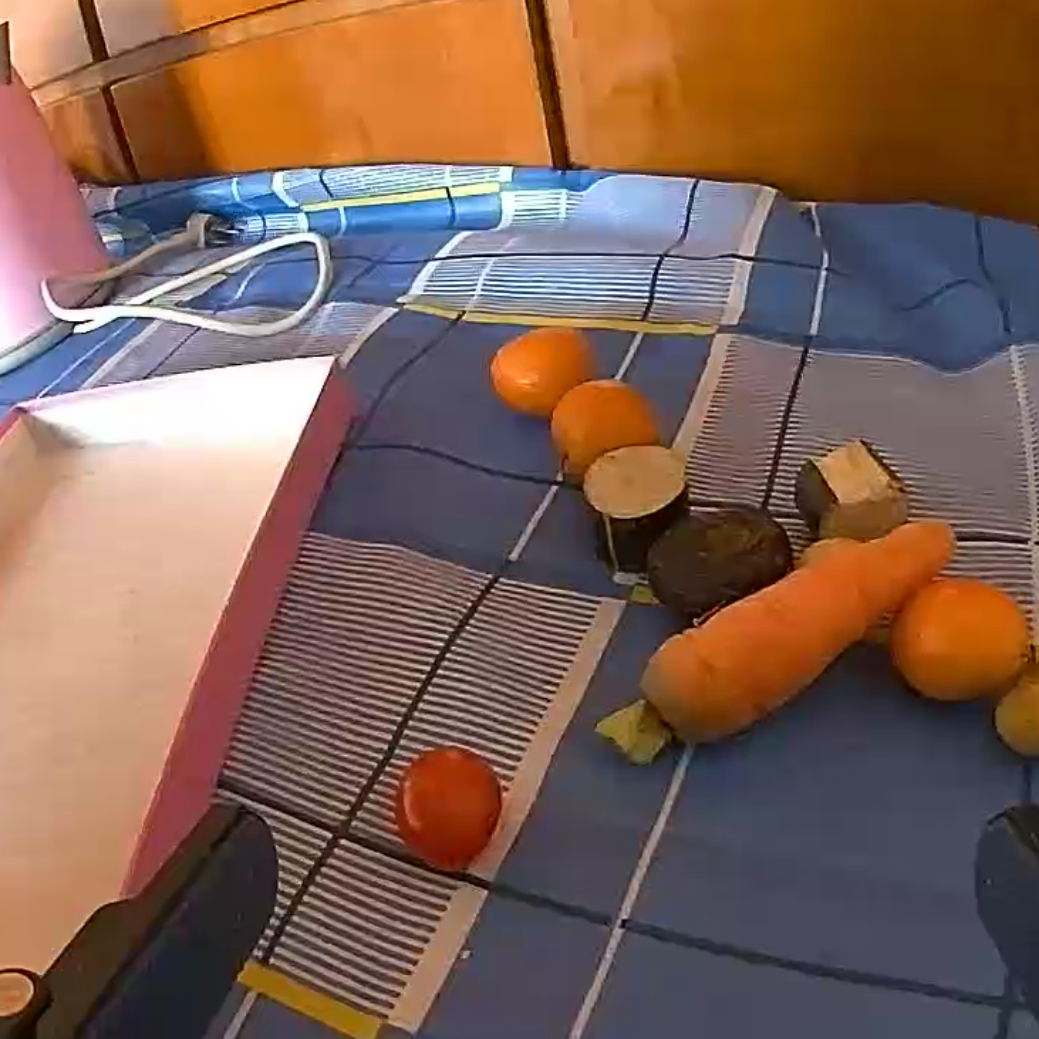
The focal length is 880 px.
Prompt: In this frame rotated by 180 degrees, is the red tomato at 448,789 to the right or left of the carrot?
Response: right

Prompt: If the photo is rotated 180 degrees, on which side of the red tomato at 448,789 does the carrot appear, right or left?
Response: left

